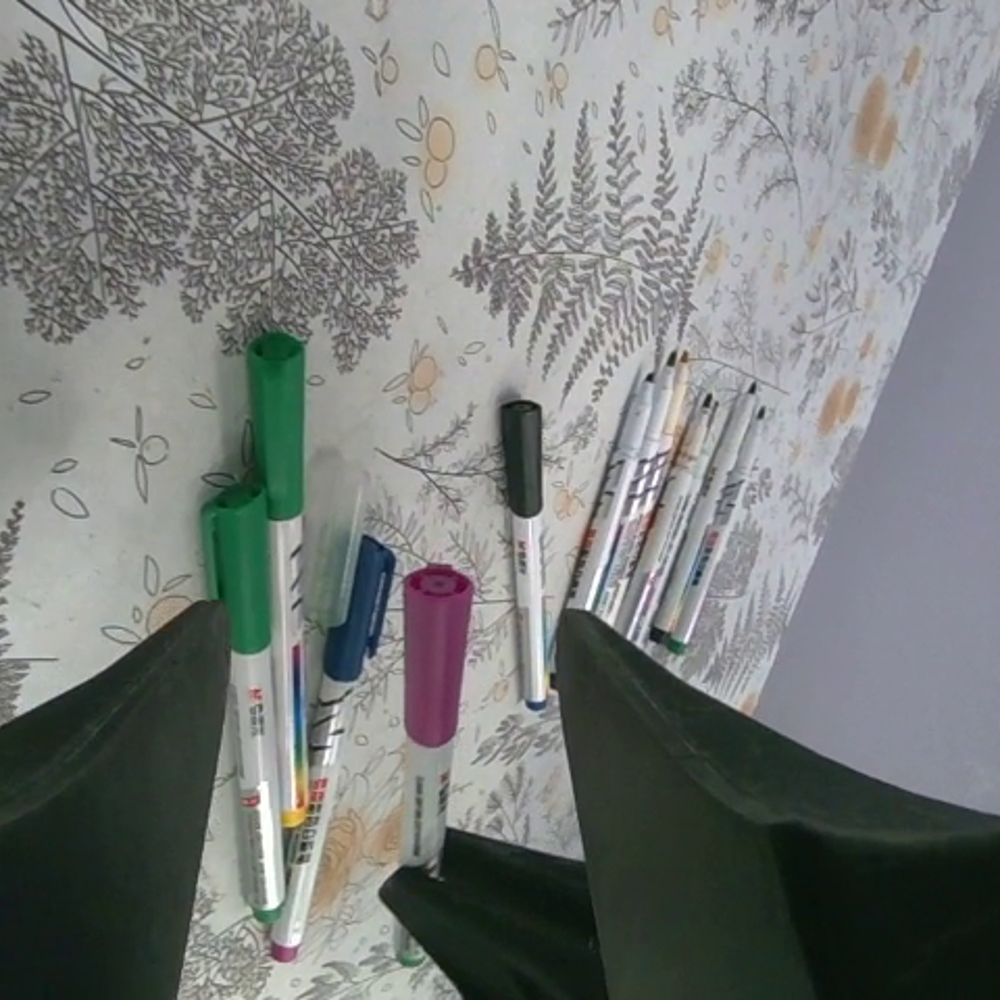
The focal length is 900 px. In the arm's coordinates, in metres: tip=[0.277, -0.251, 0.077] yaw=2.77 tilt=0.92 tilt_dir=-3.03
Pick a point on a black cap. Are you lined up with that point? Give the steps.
Black cap: at (519, 415)
Spot straight below the gripper: (149, 494)
Gap right in the picture ≈ 0.124 m
Gap up in the picture ≈ -0.018 m (measured parallel to the ground, though from here the point appears above the landing spot)
Picture right, in the arm's axes = (cos(yaw), sin(yaw)) = (cos(2.77), sin(2.77)) = (-0.932, 0.363)
Picture up, in the arm's axes = (-sin(yaw), cos(yaw)) = (-0.363, -0.932)
Move = gap right · picture right + gap up · picture up = 0.124 · (-0.932, 0.363) + (-0.018) · (-0.363, -0.932) = (-0.109, 0.062) m
New position = tip + move = (0.277, -0.251) + (-0.109, 0.062) = (0.168, -0.189) m
Distance to move = √((-0.109)² + 0.062²) = 0.125 m
Lined up (within 0.02 m)? 0.125 ≥ 0.02, so no
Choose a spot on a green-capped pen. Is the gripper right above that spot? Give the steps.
Green-capped pen: at (273, 353)
Spot straight below the gripper: (149, 494)
Gap right in the picture ≈ 0.030 m
Gap up in the picture ≈ 0.026 m
Picture right, in the arm's axes = (cos(yaw), sin(yaw)) = (cos(2.77), sin(2.77)) = (-0.932, 0.363)
Picture up, in the arm's axes = (-sin(yaw), cos(yaw)) = (-0.363, -0.932)
Move = gap right · picture right + gap up · picture up = 0.030 · (-0.932, 0.363) + 0.026 · (-0.363, -0.932) = (-0.037, -0.013) m
New position = tip + move = (0.277, -0.251) + (-0.037, -0.013) = (0.240, -0.264) m
Distance to move = √((-0.037)² + (-0.013)²) = 0.039 m
Lined up (within 0.02 m)? 0.039 ≥ 0.02, so no
